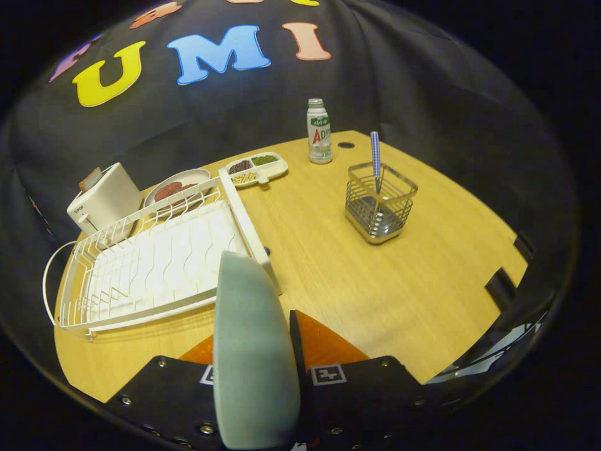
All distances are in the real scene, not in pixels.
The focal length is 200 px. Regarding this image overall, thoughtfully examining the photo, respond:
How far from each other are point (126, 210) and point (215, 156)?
1.423 feet

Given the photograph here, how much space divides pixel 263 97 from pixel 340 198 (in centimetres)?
59.3

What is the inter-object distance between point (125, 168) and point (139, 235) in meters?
0.449

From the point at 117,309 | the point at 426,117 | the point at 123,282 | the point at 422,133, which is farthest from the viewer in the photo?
the point at 422,133

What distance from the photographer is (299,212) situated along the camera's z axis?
0.364 m

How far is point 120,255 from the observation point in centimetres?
30.6

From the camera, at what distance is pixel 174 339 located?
184mm

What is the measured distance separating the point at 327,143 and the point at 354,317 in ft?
1.395

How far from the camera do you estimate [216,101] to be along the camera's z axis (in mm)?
560

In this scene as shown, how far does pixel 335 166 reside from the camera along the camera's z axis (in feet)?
1.585

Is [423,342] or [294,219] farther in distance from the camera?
[294,219]

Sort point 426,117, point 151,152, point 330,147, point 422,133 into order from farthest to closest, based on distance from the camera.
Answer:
point 422,133 → point 426,117 → point 151,152 → point 330,147

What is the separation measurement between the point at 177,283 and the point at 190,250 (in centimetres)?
7.2

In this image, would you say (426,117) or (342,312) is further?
(426,117)

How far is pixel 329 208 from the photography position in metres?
0.364

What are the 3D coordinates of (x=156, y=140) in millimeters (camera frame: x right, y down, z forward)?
(-502, -361, 540)

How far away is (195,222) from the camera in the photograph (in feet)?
1.202

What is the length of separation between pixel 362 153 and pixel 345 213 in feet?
1.072

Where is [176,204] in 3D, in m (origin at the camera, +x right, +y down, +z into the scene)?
(-0.247, -0.051, 0.356)

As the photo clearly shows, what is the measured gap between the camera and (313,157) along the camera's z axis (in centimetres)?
49.0

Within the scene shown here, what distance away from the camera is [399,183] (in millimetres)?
395

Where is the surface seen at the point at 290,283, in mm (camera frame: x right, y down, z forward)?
(-12, 83, 249)

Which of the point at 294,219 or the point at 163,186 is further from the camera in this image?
the point at 163,186
